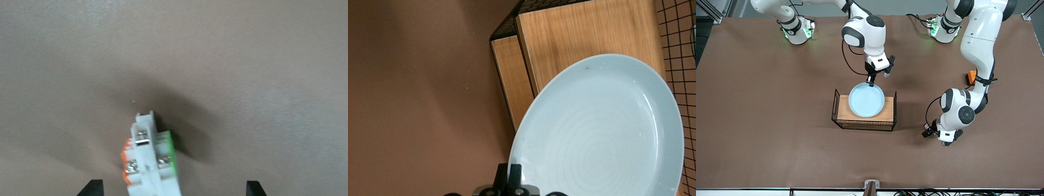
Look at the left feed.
Quick one: lateral offset from the jaws to the red button at (153, 180) (inches)? Answer in a sentence.
To be in line with the red button at (153, 180), the fingertips should slide 0.5 inches left.
distance from camera to the red button at (153, 180) (inches)? Answer in a sentence.
The red button at (153, 180) appears at a camera distance of 5.6 inches.
Tell me the up/down offset of the red button at (153, 180) relative to the end effector's line of sight in the wrist image. [inches] Answer in a sentence.
To bring the jaws onto the red button at (153, 180) vertically in the wrist view, the gripper should travel 0.7 inches up.
